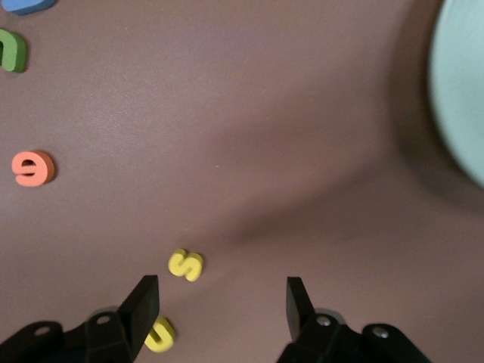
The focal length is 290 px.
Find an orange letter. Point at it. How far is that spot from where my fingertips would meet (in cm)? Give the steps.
Where the fingertips would meet: pixel (224, 289), depth ≈ 16.4 cm
Orange letter: pixel (34, 169), depth ≈ 20.7 cm
Forward = object depth − fingertip depth = 20.7 − 16.4 = 4.3 cm
Right of the fingertips ≈ -13.9 cm
Down from the fingertips ≈ -6.9 cm
Distance = √(forward² + right² + down²) = √(4.3² + (-13.9)² + (-6.9)²) = 16.1 cm
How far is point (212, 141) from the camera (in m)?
0.210
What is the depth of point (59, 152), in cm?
21.3
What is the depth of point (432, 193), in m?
0.215
